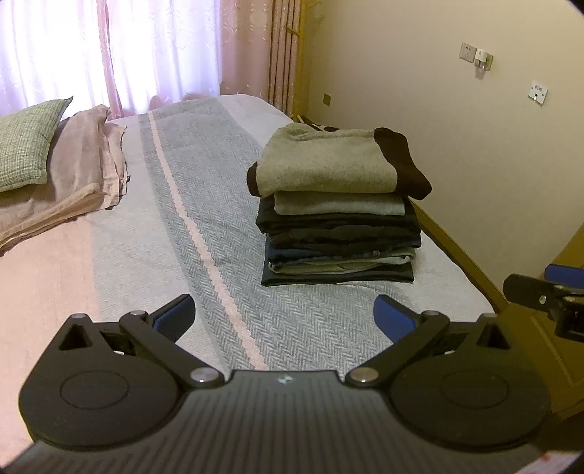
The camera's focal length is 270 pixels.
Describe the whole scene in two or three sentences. A bed with a grey, white and pale pink cover stands in a room with a plain wall and sheer curtains at the far end. A stack of folded dark and grey-green fabric items sits on the bed, with a green pillow and a brownish-pink one at the left. Black gripper parts fill the bottom of the view.
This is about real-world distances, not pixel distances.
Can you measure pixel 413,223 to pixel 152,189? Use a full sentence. The distance separating pixel 413,223 and pixel 152,189 is roughly 63.8 cm.
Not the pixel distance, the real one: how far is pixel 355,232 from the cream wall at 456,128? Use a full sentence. Between pixel 355,232 and the cream wall at 456,128, the distance is 121.3 cm.
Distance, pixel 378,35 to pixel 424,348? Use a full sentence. The distance of pixel 378,35 from pixel 424,348 is about 192.4 cm.
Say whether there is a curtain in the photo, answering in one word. Yes
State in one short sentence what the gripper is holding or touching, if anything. The gripper doesn't appear to be holding anything.
